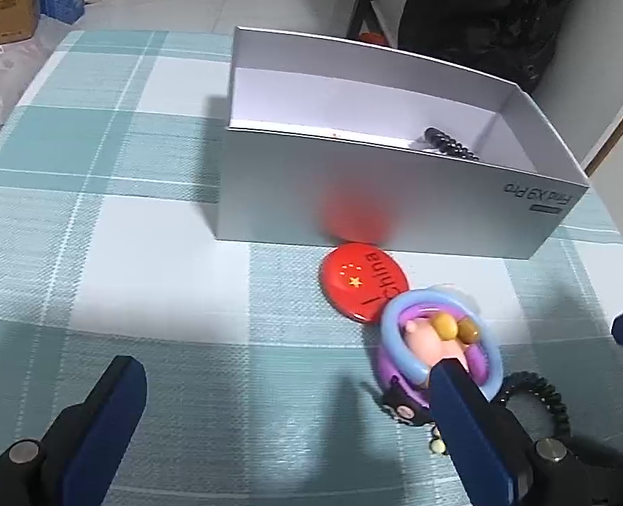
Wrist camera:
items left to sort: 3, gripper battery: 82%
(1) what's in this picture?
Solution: a gripper is over a checked tablecloth with an open silvery box, a round red badge, and some colorful rings and hair ties on it.
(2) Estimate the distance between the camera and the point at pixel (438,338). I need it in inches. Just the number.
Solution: 6
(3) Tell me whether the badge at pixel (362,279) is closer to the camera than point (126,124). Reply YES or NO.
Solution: YES.
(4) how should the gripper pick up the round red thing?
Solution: gently, by its edges
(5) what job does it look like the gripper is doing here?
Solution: probably putting small items in a box
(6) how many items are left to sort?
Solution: there are 3 items left to sort.
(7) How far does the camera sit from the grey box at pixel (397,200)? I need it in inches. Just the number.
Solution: 7
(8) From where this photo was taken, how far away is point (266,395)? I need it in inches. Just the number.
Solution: 6
